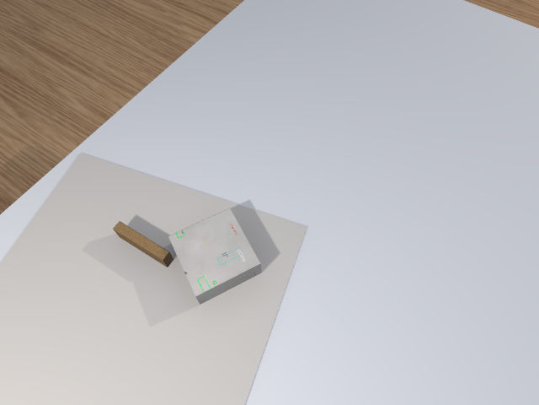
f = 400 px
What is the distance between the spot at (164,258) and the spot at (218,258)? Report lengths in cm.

6.2 centimeters.

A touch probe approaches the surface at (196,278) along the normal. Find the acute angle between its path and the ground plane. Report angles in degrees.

90°.

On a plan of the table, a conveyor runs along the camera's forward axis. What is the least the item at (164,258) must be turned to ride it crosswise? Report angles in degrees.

31°.

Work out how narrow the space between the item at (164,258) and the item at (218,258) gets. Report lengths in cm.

0.6 centimeters.

